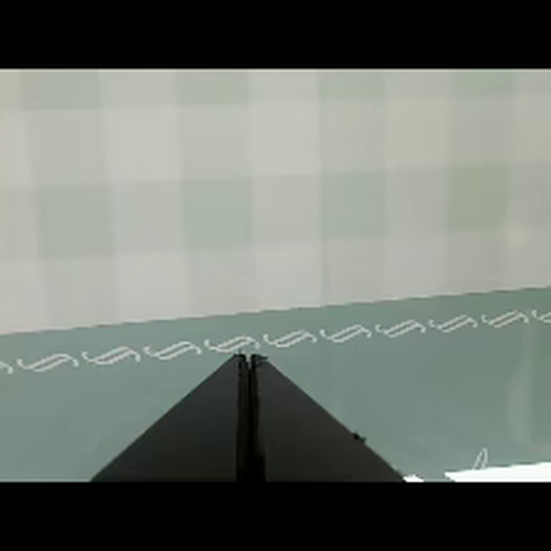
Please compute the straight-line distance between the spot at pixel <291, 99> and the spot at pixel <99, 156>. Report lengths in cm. ~10.9 centimeters.
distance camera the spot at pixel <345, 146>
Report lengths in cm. ~33.6 centimeters.
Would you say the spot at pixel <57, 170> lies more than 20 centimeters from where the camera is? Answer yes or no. Yes.
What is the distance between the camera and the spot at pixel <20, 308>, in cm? ~32.6 centimeters.
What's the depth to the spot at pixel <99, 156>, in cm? ~31.6 centimeters.
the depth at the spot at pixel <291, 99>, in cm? ~32.6 centimeters.
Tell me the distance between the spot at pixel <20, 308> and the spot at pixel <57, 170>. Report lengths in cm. ~7.9 centimeters.
